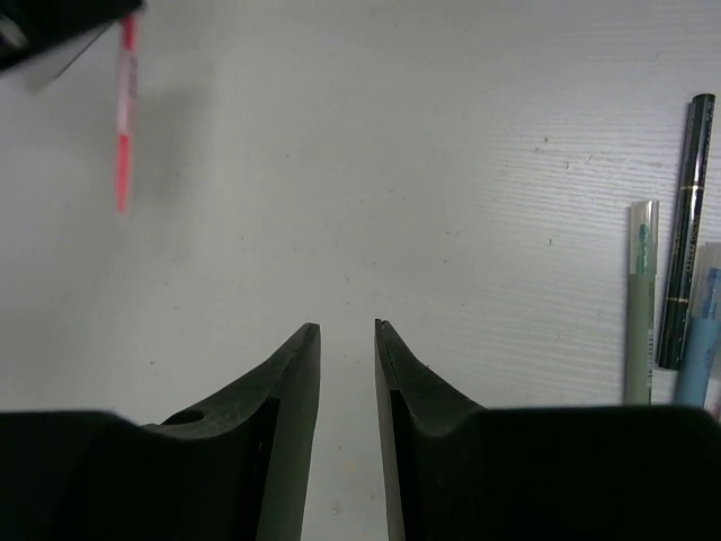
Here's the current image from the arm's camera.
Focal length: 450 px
(1) Would the light blue pen at (704, 324) be in the half of this photo touching the neighbouring image if the neighbour went on the left?
Solution: No
(2) Should a rope on the grey-green pen at (644, 213) be pulled rightwards to centre it in the frame?
Solution: No
